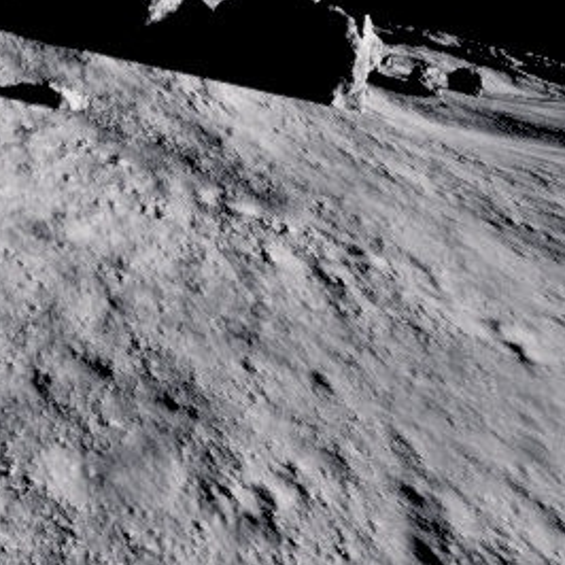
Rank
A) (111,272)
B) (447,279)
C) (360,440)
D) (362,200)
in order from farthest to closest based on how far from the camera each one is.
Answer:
(362,200) → (447,279) → (111,272) → (360,440)

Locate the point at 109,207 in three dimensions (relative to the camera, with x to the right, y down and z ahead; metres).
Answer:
(-4.56, -2.12, 18.39)

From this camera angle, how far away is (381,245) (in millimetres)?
21707

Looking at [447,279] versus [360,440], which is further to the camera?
[447,279]

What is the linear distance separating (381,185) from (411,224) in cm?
407

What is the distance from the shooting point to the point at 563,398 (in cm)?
1498

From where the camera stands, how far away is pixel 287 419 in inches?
470

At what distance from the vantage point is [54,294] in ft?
44.8

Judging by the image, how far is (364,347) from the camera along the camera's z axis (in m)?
15.1

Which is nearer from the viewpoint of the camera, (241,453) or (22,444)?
(22,444)

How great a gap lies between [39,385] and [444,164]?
28221 millimetres

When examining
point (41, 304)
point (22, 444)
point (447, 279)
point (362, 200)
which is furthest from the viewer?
point (362, 200)

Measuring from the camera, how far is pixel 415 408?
13286 mm

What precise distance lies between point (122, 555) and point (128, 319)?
5732 mm

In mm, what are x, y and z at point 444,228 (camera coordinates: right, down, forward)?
(6125, -2120, 24915)

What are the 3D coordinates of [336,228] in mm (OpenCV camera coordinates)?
(1837, -1873, 22103)

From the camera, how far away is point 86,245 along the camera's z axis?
52.3 feet

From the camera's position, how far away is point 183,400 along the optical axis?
1166 centimetres

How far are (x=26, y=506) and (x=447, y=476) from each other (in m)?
6.45

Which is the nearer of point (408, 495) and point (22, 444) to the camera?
point (22, 444)

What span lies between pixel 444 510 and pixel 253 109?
26.4m

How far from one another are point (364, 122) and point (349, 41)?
5188mm

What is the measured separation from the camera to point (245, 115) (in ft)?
106
